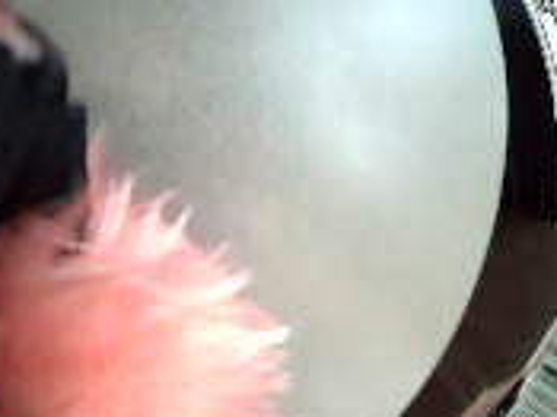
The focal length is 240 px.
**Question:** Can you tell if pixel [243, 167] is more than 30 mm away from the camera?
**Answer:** yes

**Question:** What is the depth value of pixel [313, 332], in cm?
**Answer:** 8.4 cm

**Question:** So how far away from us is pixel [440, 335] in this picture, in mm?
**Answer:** 106 mm

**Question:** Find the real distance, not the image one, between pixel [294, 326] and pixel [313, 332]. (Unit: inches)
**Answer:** 0.4 in

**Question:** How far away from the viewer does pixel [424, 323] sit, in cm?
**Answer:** 10.0 cm

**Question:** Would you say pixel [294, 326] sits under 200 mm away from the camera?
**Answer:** yes

